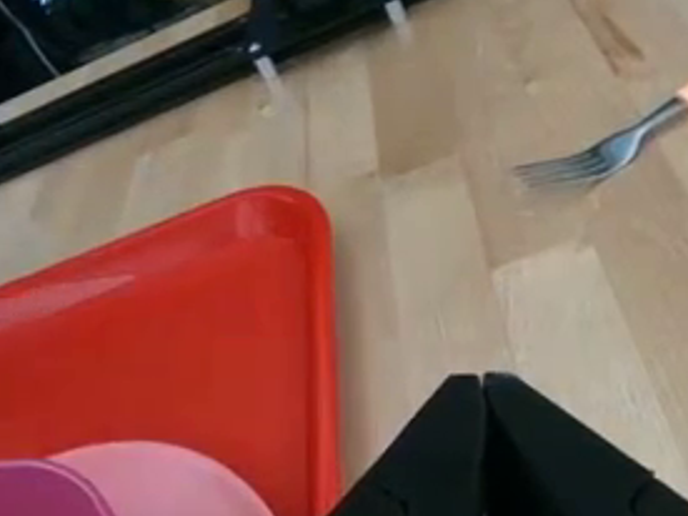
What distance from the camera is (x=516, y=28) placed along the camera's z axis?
20.60 inches

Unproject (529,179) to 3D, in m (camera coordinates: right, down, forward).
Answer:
(0.094, -0.040, 0.408)

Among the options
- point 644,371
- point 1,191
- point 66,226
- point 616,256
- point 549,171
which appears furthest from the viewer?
point 1,191

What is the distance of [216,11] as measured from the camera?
0.77 metres

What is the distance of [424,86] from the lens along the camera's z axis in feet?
1.71

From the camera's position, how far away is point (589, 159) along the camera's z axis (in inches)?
15.70

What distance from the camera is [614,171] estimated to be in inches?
15.16

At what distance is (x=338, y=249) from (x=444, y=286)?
7.8 centimetres

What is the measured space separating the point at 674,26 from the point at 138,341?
34.7 centimetres

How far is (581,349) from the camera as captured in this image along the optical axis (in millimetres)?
316

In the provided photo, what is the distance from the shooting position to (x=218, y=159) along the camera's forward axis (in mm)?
569

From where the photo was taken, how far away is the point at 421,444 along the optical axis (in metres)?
0.08

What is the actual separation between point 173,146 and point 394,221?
244 millimetres

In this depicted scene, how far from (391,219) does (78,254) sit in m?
0.20

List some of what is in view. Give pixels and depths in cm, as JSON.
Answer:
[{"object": "table", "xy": [439, 281], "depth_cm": 38.4}]

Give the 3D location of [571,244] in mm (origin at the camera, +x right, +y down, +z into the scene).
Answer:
(104, -6, 364)

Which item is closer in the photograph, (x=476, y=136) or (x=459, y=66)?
(x=476, y=136)

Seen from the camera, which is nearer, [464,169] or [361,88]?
[464,169]
